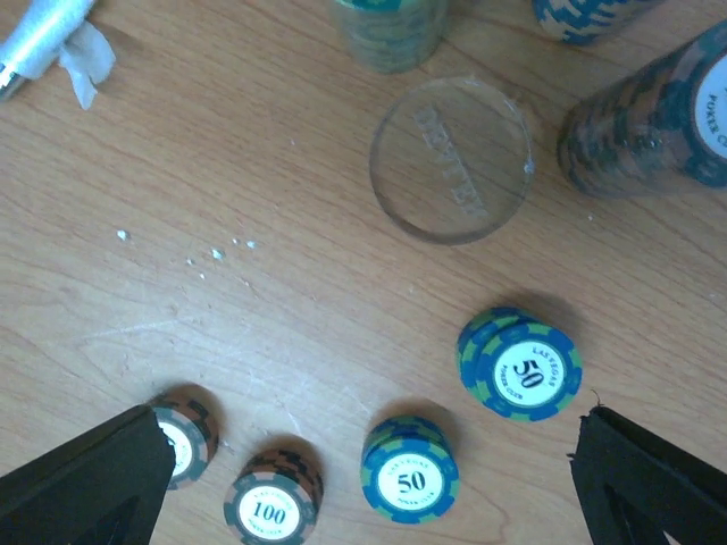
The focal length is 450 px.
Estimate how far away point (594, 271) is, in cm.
17.7
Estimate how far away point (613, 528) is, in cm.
7.8
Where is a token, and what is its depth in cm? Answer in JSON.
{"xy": [187, 425], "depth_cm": 18.9}
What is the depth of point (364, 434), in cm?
19.7
